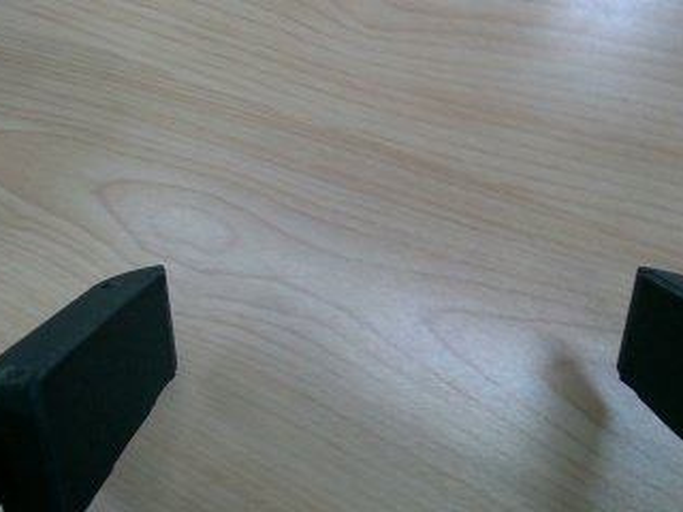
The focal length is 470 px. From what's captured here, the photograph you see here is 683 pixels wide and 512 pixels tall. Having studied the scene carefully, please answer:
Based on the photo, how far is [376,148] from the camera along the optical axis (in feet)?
0.443

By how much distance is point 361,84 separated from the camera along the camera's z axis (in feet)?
0.484

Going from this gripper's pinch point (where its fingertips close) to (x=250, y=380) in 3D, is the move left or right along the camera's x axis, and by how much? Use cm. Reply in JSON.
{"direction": "left", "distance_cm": 3.2}

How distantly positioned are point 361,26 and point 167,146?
7.9cm

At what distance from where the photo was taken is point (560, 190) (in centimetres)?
12.6

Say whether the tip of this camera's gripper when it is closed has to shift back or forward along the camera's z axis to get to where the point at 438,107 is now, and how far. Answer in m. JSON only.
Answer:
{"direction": "forward", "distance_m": 0.030}

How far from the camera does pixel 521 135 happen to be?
0.135 meters

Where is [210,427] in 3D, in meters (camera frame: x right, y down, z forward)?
(-0.028, 0.037, 0.100)

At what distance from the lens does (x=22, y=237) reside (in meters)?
0.126

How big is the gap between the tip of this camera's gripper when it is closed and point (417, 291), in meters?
0.007

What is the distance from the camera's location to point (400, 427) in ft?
0.324

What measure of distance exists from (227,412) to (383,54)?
0.120 m

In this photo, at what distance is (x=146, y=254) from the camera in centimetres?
12.1

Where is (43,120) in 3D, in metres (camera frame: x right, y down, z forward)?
(-0.093, -0.042, 0.146)

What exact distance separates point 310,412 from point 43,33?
0.165m

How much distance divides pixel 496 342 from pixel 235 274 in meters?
0.065

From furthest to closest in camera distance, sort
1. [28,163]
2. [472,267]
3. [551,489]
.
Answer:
1. [28,163]
2. [472,267]
3. [551,489]

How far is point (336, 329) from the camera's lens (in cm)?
11.0

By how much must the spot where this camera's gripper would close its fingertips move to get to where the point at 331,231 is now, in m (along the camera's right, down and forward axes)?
(-0.014, -0.013, 0.010)

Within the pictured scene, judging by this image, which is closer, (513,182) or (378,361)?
(378,361)

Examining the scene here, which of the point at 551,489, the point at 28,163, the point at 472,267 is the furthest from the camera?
the point at 28,163

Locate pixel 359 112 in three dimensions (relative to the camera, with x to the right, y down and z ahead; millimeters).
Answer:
(6, -44, 142)

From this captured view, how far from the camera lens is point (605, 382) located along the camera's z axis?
0.101 metres

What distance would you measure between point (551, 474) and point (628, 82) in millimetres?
122

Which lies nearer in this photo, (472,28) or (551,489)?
(551,489)

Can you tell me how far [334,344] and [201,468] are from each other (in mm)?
38
